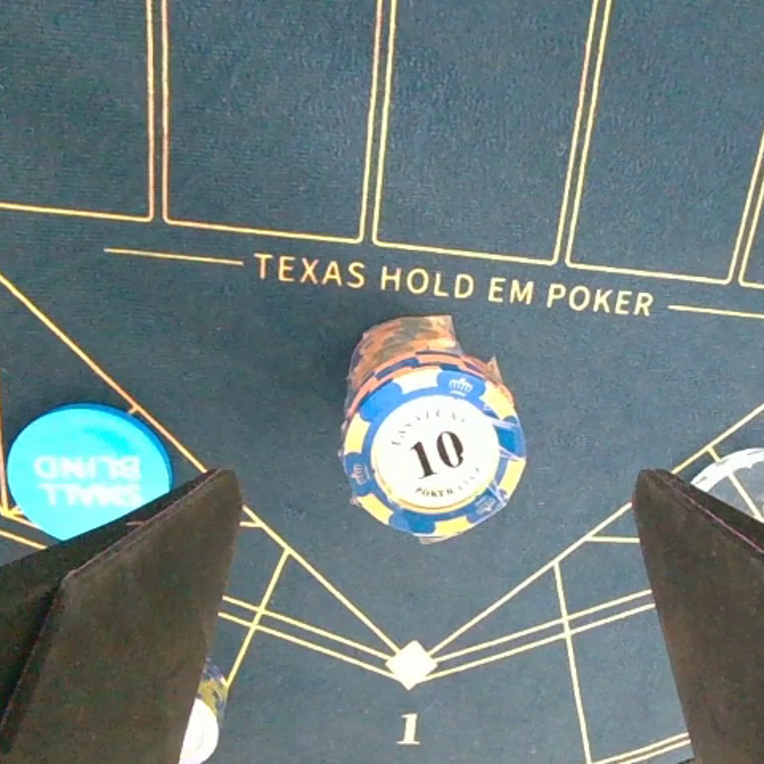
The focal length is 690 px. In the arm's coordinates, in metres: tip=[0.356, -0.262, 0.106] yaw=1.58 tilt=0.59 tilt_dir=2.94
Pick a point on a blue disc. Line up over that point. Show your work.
Blue disc: at (88, 462)
Spot straight below the gripper: (438, 470)
Error right in the picture: about -0.105 m
Error up in the picture: about -0.027 m
Picture right, in the arm's axes = (cos(yaw), sin(yaw)) = (cos(1.58), sin(1.58)) = (-0.009, 1.000)
Picture up, in the arm's axes = (-sin(yaw), cos(yaw)) = (-1.000, -0.009)
Move = error right * picture right + error up * picture up = -0.105 * (-0.009, 1.000) + (-0.027) * (-1.000, -0.009) = (0.028, -0.105) m
New position = tip + move = (0.356, -0.262) + (0.028, -0.105) = (0.384, -0.367) m
Length of the move = sqrt(0.028^2 + (-0.105)^2) = 0.109 m
Already lined up (within 0.02 m)? 0.109 >= 0.02, so no
